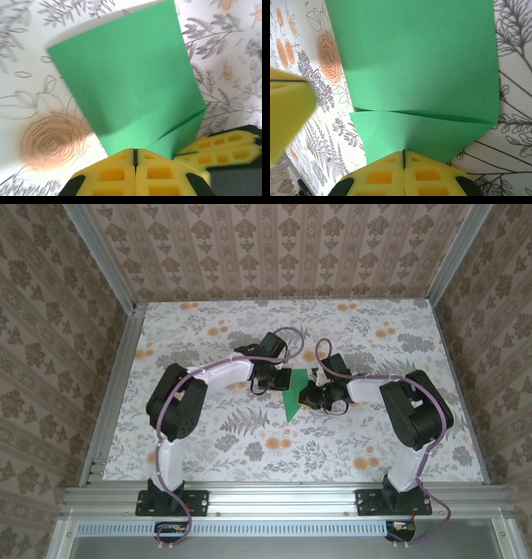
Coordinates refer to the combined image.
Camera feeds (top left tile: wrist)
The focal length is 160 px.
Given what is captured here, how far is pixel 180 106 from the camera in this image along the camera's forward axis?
137mm

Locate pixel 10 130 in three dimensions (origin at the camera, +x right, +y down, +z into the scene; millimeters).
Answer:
(-72, 19, 94)

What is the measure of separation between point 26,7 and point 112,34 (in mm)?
50

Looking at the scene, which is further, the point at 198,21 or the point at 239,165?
the point at 198,21

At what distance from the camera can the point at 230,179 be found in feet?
0.32

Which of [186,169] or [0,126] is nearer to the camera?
[186,169]

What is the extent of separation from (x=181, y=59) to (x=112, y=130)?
0.08m

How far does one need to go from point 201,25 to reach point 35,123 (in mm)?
146

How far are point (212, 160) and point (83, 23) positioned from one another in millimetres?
126

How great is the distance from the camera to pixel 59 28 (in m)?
0.10

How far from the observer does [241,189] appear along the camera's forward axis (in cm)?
9.5

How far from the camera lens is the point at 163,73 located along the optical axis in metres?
0.13

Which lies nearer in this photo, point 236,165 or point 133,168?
point 133,168

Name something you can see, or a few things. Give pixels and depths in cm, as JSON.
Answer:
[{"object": "paper", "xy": [131, 81], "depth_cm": 11.7}]

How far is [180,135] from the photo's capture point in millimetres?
141

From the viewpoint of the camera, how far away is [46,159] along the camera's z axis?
0.340 ft

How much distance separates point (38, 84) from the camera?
0.314 ft

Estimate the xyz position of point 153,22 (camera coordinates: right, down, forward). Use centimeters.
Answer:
(1.6, -5.6, 11.7)
